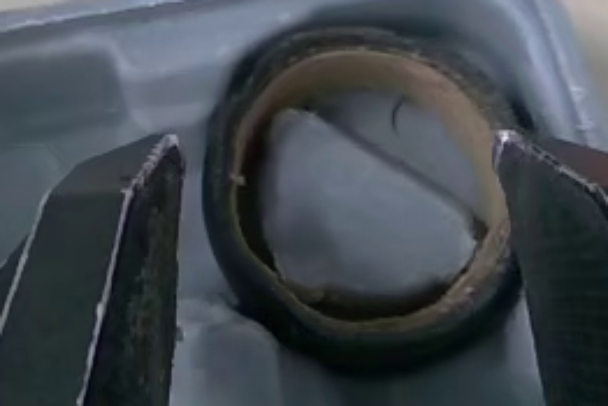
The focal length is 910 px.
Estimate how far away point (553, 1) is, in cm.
12.2
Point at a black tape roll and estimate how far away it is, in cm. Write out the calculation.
Location: (351, 330)
Opposite edges: (358, 370), (363, 29)
Apparent span = √((363 − 358)² + (370 − 29)²) = 341 px
Actual span ≈ 4.4 cm
Distance from the camera = focal length × actual span ÷ apparent span = 910 × 4.4 ÷ 341 = 11.7 cm
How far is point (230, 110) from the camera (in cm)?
12.0
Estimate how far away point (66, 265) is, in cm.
7.0
